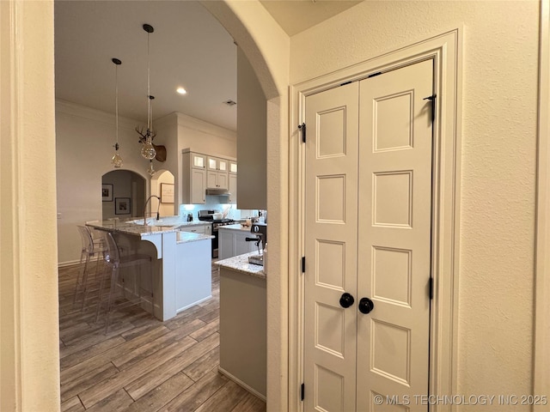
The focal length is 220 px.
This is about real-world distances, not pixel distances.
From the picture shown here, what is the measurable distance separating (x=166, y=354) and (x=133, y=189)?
725 cm

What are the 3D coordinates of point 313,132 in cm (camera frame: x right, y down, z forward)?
(24, -45, 137)

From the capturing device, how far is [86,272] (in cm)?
326

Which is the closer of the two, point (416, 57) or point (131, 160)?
point (416, 57)

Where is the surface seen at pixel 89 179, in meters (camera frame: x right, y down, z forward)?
(-4.28, -0.61, 5.14)

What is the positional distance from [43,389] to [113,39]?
12.7 feet

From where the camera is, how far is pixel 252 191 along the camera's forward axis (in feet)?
5.56

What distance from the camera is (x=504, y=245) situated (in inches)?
36.4

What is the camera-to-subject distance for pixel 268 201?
1.48 meters

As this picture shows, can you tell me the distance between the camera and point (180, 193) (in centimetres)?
573

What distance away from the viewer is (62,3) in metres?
2.33

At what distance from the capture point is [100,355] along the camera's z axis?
7.13 feet

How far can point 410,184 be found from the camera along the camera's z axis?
1095 millimetres

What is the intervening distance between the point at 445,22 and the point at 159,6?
272 cm

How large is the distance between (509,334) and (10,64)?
5.89ft

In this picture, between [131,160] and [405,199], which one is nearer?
[405,199]

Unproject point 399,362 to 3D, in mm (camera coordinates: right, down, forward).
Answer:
(641, 810, 1148)

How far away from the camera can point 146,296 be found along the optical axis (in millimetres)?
3059

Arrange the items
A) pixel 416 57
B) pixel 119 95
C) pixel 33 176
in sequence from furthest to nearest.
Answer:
pixel 119 95 → pixel 416 57 → pixel 33 176

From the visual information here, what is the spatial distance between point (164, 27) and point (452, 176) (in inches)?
133

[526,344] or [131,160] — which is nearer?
[526,344]

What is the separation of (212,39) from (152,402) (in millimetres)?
3857

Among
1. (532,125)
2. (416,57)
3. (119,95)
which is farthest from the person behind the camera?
(119,95)
